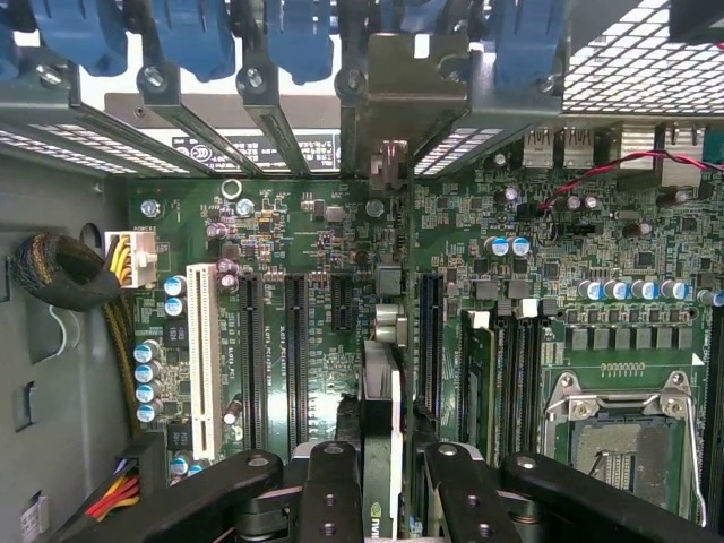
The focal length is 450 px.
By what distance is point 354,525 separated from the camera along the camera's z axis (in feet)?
0.241

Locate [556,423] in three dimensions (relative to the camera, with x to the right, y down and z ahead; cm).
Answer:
(9.4, 7.1, 21.4)

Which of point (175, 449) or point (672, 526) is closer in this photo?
point (672, 526)

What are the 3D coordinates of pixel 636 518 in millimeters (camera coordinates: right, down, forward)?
(49, 43, 79)

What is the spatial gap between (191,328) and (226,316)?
0.017m

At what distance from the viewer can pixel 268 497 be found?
0.292ft

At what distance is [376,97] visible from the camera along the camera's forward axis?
0.095 m

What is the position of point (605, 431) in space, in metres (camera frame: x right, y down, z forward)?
(0.119, 0.075, 0.215)

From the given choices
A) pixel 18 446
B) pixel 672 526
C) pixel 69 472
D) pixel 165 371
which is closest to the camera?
pixel 672 526

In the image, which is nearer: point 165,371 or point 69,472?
point 69,472

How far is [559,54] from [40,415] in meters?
0.188

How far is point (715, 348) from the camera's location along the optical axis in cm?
21.6

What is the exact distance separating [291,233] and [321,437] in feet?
0.316

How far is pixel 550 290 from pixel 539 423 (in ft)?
0.212

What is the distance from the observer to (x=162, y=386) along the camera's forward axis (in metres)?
0.202

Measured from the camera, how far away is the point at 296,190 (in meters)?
0.201

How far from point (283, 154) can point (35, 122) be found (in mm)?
70

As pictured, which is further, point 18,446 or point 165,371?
point 165,371

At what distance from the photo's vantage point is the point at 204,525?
8.1cm

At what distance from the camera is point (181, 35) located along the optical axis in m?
0.077

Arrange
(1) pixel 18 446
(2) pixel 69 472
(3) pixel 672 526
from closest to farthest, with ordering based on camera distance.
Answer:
(3) pixel 672 526
(1) pixel 18 446
(2) pixel 69 472

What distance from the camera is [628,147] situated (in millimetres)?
178

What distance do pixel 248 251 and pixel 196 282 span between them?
0.086 feet
